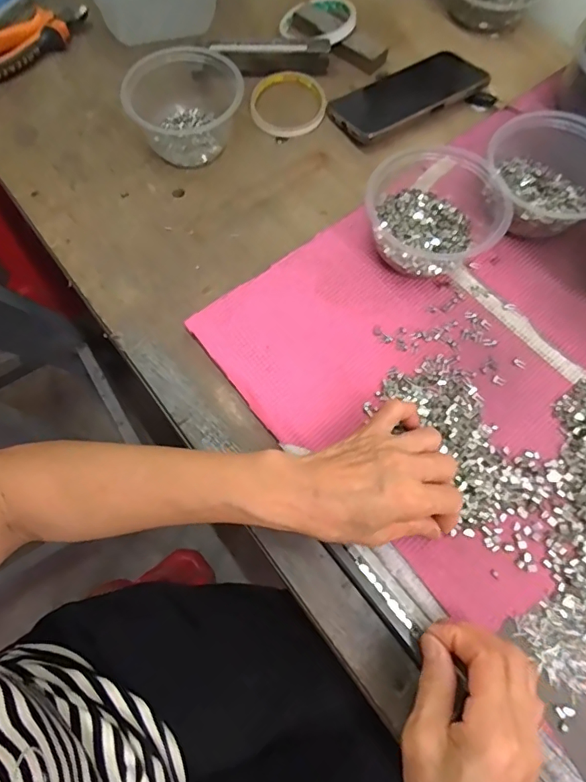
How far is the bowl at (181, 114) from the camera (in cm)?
50.5
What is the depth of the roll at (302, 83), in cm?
54.0
